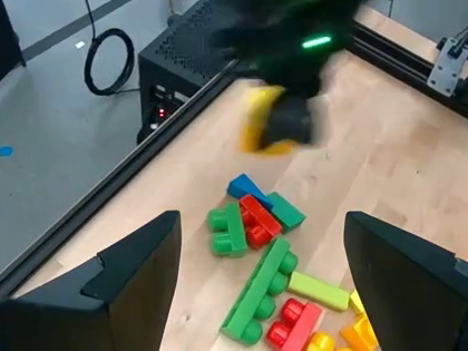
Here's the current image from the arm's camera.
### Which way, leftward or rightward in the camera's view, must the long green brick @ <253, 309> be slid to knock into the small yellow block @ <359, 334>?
rightward

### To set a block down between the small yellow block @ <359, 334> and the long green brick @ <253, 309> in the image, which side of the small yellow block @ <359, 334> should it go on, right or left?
left

